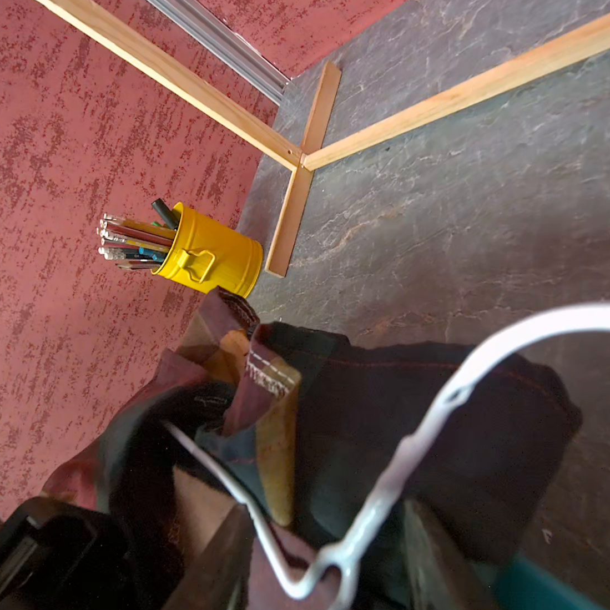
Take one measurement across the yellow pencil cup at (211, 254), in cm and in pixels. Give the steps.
True size ≈ 11.2 cm
Edges: (174, 240), (259, 273)
Apparent size = sqrt((259 - 174)^2 + (273 - 240)^2) = 91 px
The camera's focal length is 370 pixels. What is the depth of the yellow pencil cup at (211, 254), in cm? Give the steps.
Distance from the camera = focal length * true size / apparent size = 370 * 11.2 / 91 = 45.5 cm
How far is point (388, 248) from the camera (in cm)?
32.4
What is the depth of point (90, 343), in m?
0.603
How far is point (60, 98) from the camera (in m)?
0.533
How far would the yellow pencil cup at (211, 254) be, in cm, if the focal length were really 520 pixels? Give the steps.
Distance from the camera = focal length * true size / apparent size = 520 * 11.2 / 91 = 64.0 cm
